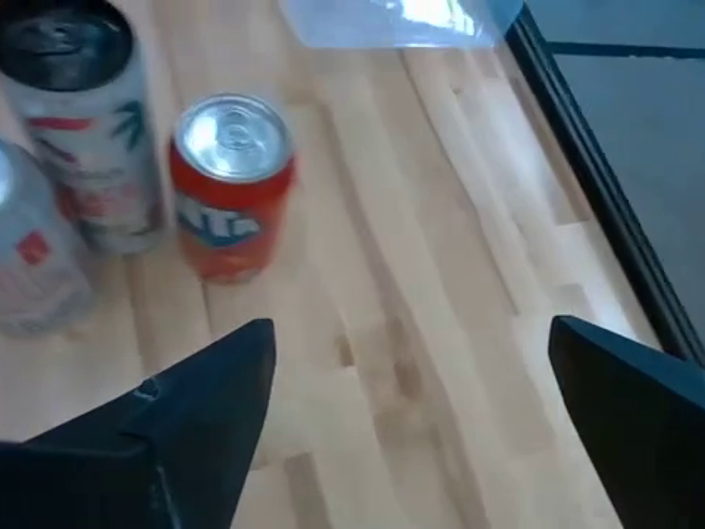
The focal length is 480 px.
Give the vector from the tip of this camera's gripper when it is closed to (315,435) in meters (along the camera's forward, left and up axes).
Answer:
(0.197, 0.040, -0.091)

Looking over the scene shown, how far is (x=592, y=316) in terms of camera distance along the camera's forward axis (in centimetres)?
40.1

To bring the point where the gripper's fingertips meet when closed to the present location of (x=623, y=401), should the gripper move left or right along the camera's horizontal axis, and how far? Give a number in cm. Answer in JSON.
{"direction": "right", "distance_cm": 3.0}

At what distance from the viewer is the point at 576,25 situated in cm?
206.7

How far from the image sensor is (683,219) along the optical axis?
176.3cm

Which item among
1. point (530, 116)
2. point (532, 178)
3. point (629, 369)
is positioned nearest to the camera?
point (629, 369)

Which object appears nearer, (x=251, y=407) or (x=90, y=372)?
(x=251, y=407)

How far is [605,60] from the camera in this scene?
6.656 feet

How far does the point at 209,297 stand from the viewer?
0.323 metres

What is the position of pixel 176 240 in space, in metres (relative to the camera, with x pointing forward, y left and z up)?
(0.333, 0.120, 0.017)

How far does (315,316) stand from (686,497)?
281mm

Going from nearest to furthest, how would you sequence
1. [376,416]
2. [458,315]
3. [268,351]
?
1. [268,351]
2. [376,416]
3. [458,315]

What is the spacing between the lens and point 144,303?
1.021 ft

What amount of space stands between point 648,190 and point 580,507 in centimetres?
180.8

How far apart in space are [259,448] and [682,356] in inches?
14.31

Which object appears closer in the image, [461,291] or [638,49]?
[461,291]

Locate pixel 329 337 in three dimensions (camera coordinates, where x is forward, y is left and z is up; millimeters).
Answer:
(334, 15, -51)

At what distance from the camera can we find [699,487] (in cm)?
6.3

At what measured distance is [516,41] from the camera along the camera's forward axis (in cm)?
51.2

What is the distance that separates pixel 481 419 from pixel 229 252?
0.691 feet

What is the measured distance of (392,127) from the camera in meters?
0.424

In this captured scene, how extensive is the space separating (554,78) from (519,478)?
1.339 ft

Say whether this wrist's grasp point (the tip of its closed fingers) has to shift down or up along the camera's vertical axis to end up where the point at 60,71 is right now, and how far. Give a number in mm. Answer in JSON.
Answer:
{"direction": "up", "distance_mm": 93}

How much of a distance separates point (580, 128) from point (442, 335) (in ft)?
0.945

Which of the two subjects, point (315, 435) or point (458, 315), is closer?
point (315, 435)

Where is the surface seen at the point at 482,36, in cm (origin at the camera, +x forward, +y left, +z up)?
(50.6, -14.1, 24.7)

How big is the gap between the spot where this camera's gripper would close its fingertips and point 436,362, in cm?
24.9
